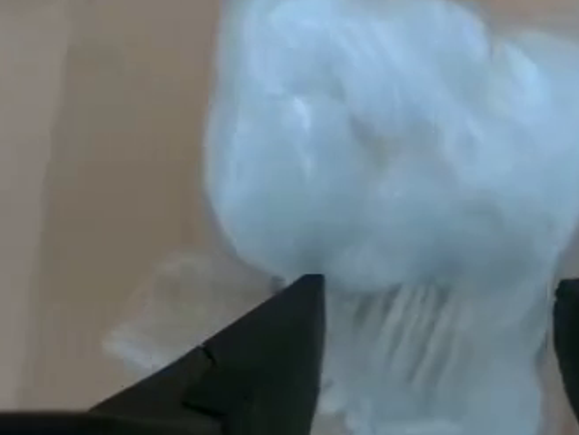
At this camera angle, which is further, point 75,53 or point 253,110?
point 75,53

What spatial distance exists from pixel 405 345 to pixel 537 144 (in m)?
0.044

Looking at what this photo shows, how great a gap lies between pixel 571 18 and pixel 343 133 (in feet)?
0.185

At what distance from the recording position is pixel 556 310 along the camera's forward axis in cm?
9.8

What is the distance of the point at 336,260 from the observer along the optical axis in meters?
0.103

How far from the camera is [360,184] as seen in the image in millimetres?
100

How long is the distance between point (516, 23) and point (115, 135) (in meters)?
0.091

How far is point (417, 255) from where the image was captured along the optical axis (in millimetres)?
101

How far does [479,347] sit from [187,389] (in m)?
0.060

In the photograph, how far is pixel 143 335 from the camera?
0.135 metres

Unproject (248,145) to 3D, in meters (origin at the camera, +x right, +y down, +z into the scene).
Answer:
(-0.007, -0.013, 0.103)

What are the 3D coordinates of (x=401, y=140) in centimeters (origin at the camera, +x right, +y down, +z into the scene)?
(2.0, -1.4, 9.9)

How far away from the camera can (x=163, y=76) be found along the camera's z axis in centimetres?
13.1

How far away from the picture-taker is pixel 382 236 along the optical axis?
3.97 inches

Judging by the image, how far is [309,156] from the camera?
0.330 feet

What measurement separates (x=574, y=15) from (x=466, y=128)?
4.0cm

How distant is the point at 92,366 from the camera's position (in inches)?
5.42

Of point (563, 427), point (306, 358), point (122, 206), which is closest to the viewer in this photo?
point (306, 358)

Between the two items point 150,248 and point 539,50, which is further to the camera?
point 150,248

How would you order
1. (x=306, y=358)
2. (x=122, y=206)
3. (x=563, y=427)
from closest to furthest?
(x=306, y=358), (x=563, y=427), (x=122, y=206)

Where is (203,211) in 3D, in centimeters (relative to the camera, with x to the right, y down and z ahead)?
(-1.8, -0.1, 13.0)

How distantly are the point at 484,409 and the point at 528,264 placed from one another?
2.9 centimetres

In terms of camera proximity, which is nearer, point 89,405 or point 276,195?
point 276,195
